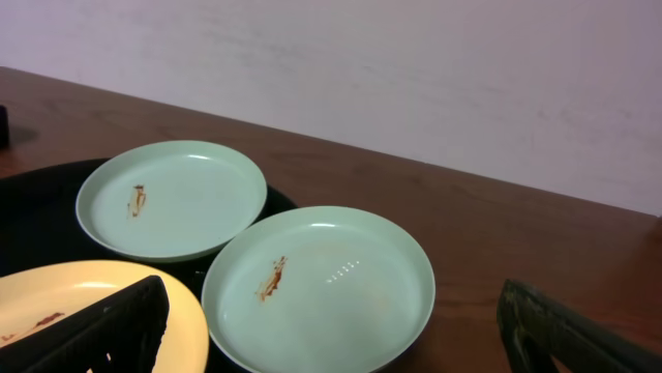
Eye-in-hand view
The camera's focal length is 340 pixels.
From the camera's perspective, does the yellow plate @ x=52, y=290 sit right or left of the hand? Left.
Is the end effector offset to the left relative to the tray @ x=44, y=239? No.
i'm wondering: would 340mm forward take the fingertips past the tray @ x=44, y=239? Yes.
